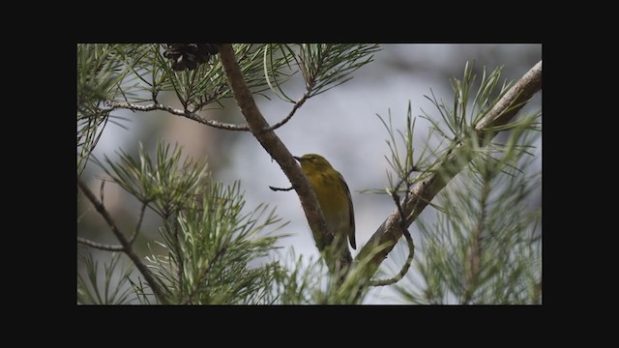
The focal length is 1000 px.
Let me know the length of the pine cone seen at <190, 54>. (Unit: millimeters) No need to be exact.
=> 55
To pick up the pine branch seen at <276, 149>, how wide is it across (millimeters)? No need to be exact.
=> 17
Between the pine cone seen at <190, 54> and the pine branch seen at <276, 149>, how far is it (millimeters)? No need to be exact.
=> 141
